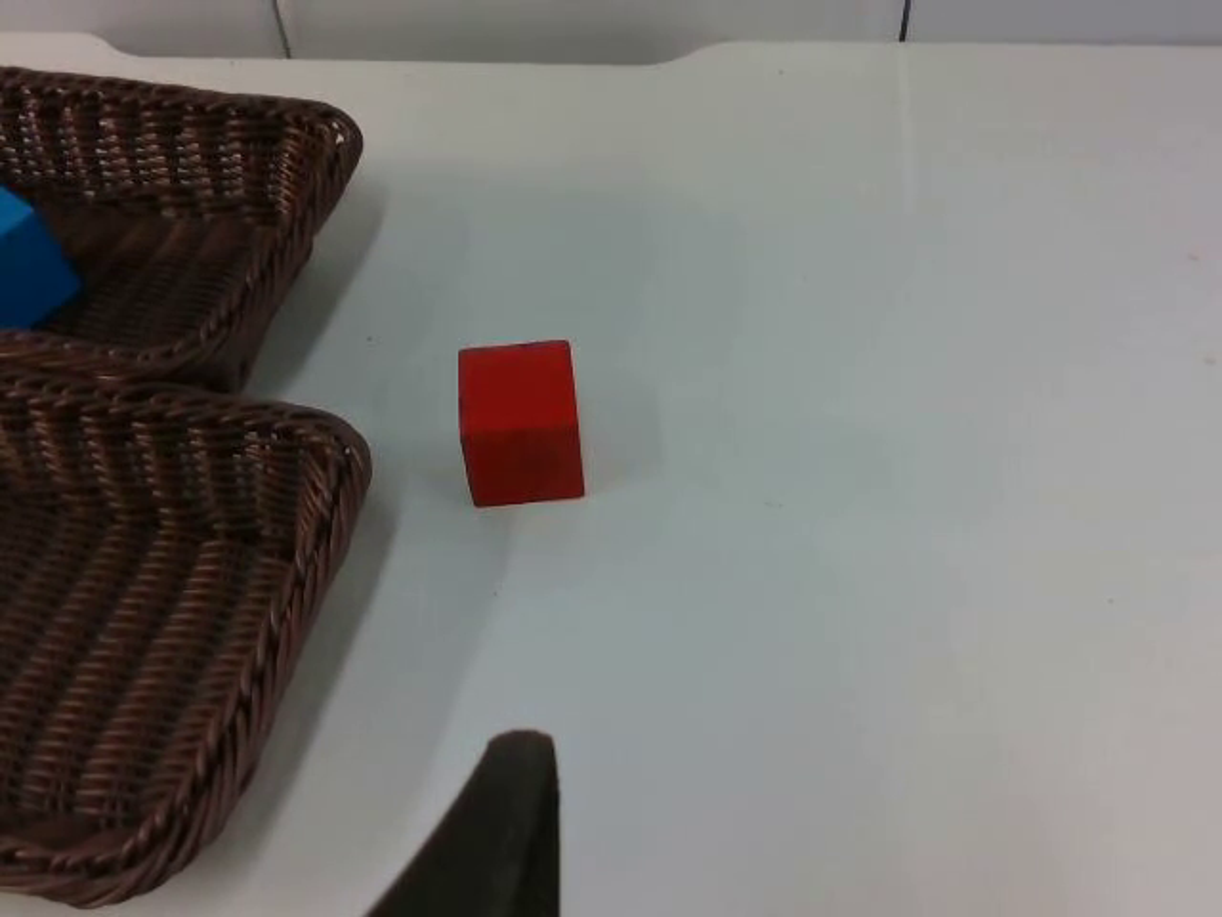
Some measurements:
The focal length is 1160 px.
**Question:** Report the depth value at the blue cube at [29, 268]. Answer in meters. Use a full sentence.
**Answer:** Measured from the camera, the blue cube at [29, 268] is 0.548 m away.

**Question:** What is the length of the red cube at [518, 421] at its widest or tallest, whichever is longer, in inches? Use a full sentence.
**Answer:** The longest measurement of the red cube at [518, 421] is around 2.6 in.

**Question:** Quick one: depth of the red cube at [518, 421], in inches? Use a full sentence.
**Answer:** The red cube at [518, 421] appears at a camera distance of 18.2 in.

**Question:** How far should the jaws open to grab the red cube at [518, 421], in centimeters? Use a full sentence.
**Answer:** The physical width of the red cube at [518, 421] comes out to 4.6 cm.

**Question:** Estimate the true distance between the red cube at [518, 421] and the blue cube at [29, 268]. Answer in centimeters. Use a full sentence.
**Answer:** As the crow flies, the red cube at [518, 421] to the blue cube at [29, 268] is 26.0 cm.

